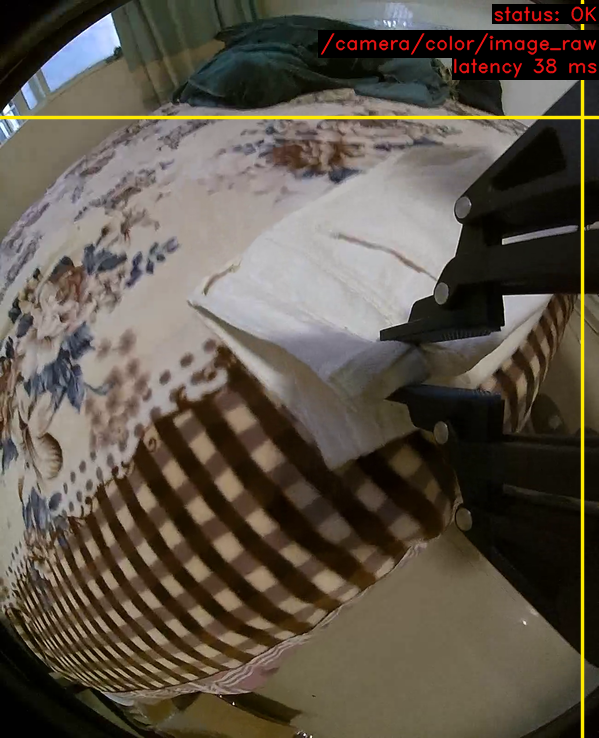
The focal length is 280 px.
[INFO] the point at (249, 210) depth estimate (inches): 10.4
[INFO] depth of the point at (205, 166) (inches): 13.4
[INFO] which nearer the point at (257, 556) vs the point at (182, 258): point at (257, 556)
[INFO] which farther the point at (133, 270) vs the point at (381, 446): point at (133, 270)
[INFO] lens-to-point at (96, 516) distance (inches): 5.7
